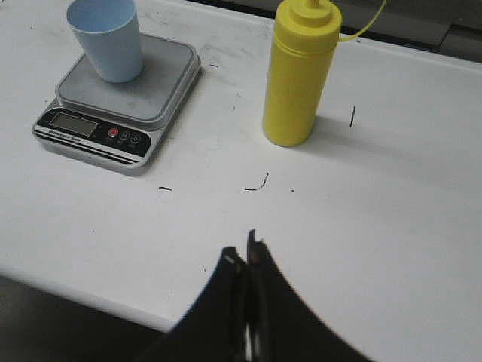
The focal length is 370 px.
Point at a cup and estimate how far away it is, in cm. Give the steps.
Position in the image: (106, 38)
Edge pixels: (80, 44), (139, 35)
Size in pixels = √((139 − 80)² + (44 − 35)²) = 60 px
Physical size ≈ 6.5 cm
Distance from the camera = focal length × physical size / size in pixels = 370 × 6.5 / 60 = 40.1 cm
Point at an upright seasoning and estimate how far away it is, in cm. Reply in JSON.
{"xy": [299, 75], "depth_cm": 36.3}
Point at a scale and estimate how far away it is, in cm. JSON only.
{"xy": [121, 99], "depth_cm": 45.0}
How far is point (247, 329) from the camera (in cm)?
10.0
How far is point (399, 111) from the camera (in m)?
0.503
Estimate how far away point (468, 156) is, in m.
0.465
